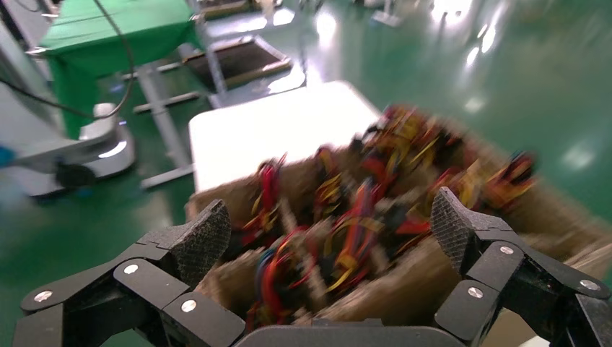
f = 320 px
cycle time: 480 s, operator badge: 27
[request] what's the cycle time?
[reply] the cycle time is 480 s.
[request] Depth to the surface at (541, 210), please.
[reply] ~36.8 cm
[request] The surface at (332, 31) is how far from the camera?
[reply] ~335.1 cm
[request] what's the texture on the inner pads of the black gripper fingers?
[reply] rough and finely bumpy
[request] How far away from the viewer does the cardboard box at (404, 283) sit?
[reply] ~31.9 cm
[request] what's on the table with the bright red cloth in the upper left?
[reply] the cloth on that table is actually green, and there's a dark cable hanging down in front of it.
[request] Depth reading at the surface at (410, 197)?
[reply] ~41.5 cm
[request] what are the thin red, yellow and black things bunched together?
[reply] they look like bundles of colored wires.
